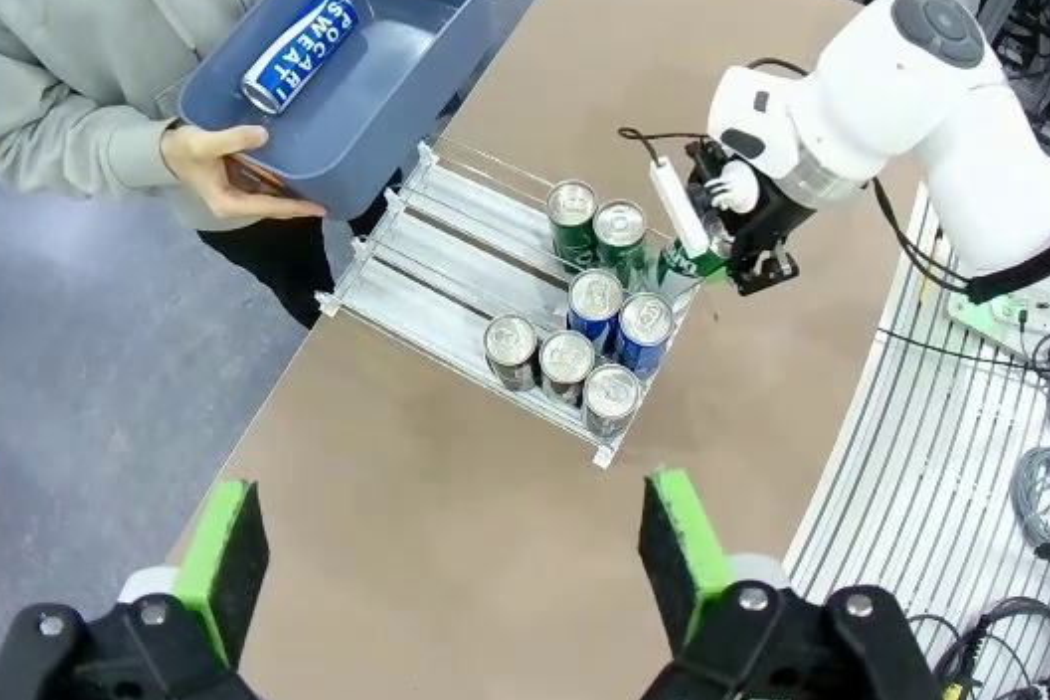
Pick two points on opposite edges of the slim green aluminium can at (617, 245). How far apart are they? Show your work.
Real size ≈ 4.7 cm
Edge pixels: (598, 246), (646, 244)
Size in pixels = √((646 - 598)² + (246 - 244)²) = 48 px
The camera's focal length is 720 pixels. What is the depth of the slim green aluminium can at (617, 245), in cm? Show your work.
Depth = focal length · real size / size in pixels = 720 · 4.7 / 48 = 70.5 cm
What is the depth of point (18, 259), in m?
2.055
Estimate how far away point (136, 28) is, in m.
0.614
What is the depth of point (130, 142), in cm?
59.9
